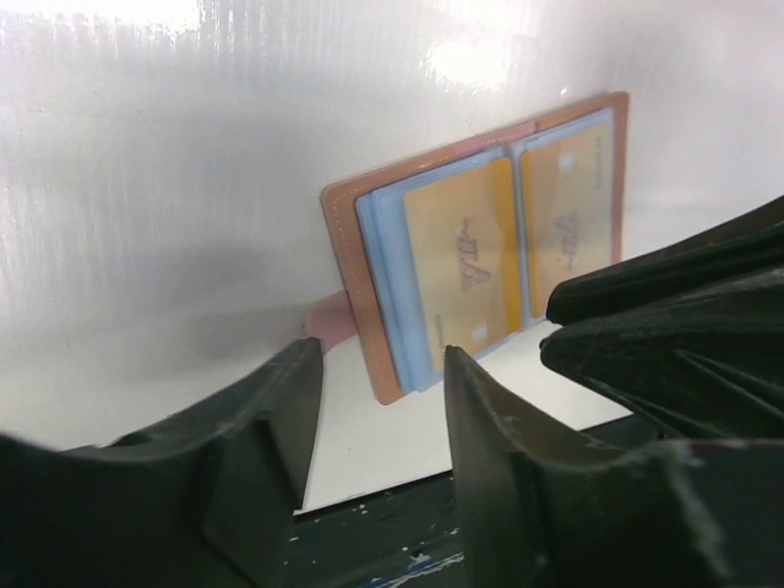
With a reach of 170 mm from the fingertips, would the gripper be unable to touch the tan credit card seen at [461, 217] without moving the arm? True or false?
False.
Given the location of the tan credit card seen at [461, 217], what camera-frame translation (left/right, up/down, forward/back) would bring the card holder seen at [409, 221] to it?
22 mm right, then 3 mm up, then 12 mm forward.
